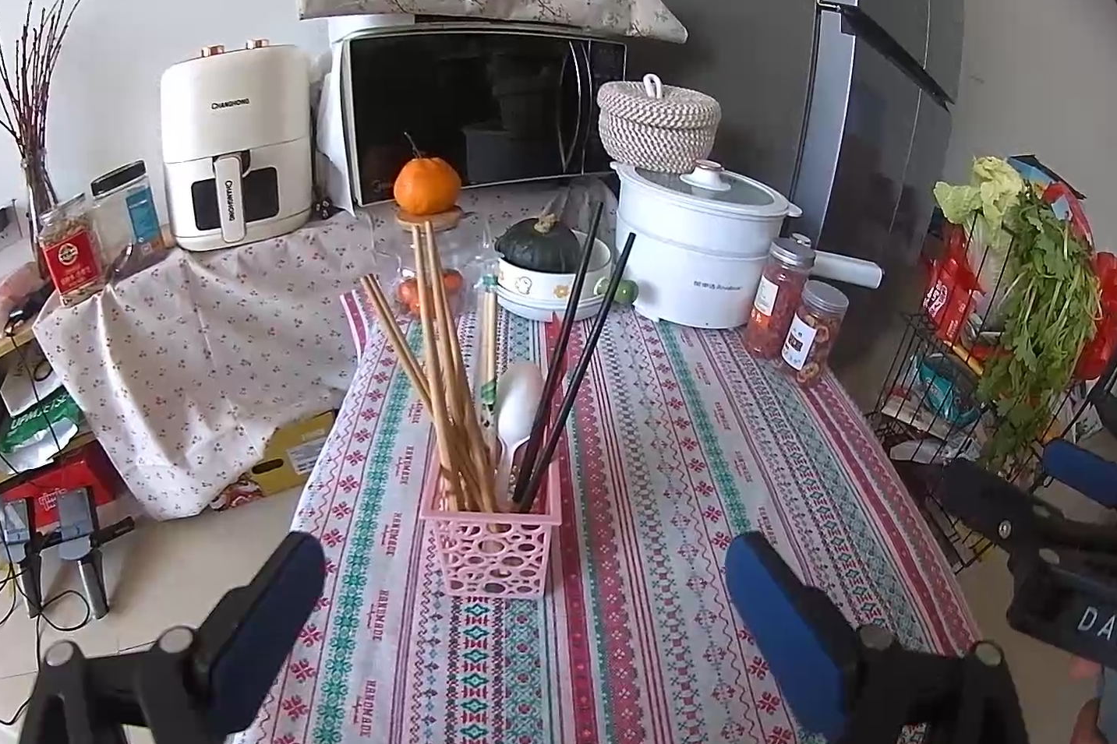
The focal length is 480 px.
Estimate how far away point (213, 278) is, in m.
0.559
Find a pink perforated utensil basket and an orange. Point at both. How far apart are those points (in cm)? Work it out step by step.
Pink perforated utensil basket: pixel (496, 549), depth ≈ 27.5 cm
Orange: pixel (428, 185), depth ≈ 50.4 cm
Gap across the image ≈ 34.8 cm
Depth gap = 50.4 − 27.5 = 22.9 cm
Distance = √(gap across the image² + depth gap²) = √(34.8² + 22.9²) = 41.7 cm
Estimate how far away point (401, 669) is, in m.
0.268
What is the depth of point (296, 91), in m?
0.511
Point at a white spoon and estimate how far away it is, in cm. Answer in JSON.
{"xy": [517, 403], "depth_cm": 29.4}
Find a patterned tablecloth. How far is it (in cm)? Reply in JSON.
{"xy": [646, 505], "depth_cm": 38.1}
